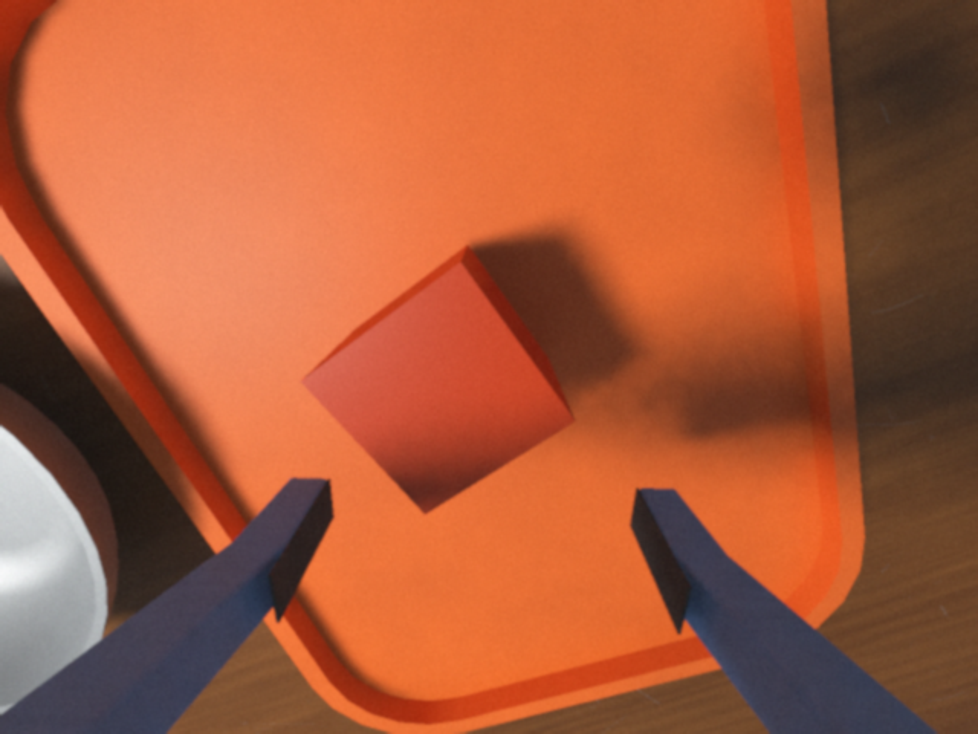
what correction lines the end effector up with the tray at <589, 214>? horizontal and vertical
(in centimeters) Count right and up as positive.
(2.9, 7.0)

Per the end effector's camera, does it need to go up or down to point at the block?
up

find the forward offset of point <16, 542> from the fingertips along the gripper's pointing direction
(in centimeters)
3.2

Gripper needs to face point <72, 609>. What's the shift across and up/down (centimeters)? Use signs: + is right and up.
(-14.4, -6.0)

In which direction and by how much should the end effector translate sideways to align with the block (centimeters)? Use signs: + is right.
-0.8

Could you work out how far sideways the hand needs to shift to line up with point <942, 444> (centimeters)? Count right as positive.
16.0

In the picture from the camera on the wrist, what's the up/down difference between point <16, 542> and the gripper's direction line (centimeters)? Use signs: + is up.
-4.1

